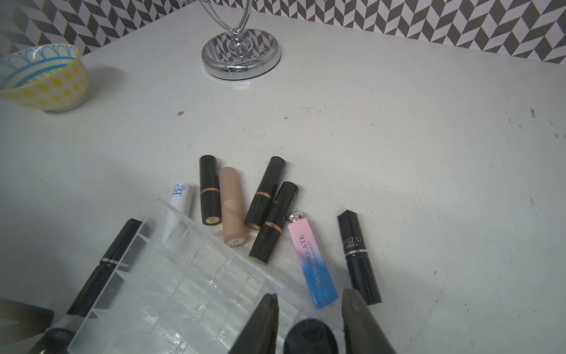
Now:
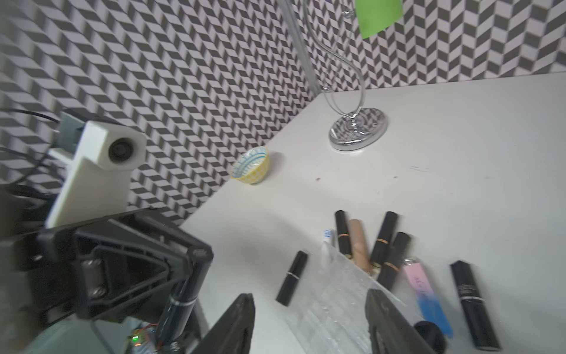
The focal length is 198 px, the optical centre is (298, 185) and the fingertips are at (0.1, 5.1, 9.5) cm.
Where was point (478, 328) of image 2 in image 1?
[361, 283]
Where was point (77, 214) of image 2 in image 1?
out of view
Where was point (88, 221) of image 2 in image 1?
out of view
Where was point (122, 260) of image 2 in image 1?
out of view
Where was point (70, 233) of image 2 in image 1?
out of view
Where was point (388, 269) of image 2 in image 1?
[268, 231]
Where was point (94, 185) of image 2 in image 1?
out of view
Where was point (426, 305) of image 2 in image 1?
[311, 269]
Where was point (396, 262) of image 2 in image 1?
[279, 220]
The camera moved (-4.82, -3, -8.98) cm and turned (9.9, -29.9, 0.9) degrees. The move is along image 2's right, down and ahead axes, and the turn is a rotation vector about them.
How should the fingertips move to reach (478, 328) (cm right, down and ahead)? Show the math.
Same point in image 1: (361, 283)
Lens distortion: small
Corrected for the turn = (361, 283) rotated by (-9.9, 29.9, -0.9) degrees = (543, 389)
Parallax in x = 543 - 478 = 65 px
Pixels from centre = 543 - 298 = 245 px
Depth = (focal length × move right - pixels from centre × move ahead) / parallax = (198 × (-4.82) - 245 × (-8.98)) / 65 = (-954.36 - (-2200.1)) / 65 = 1245.74 / 65 = 19.2 cm
Right of the camera ≈ 17.5 cm
Down from the camera ≈ 13.1 cm
From the fingertips = (right, down, depth) - fingertips = (17.5, 13.1, 19.2) - (0.1, 5.1, 9.5) = (17.4, 8.0, 9.7) cm
Would the fingertips close on that exact spot? no
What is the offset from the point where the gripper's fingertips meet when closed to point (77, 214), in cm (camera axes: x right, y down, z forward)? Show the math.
Same point in image 1: out of view, so can't triangulate
Depth by eye ≈ 15.1 cm
Right of the camera ≈ -17.0 cm
Down from the camera ≈ 2.0 cm
From the fingertips = (right, down, depth) - fingertips = (-17.0, 2.0, 15.1) - (0.1, 5.1, 9.5) = (-17.1, -3.1, 5.6) cm
Would the fingertips close on that exact spot? no
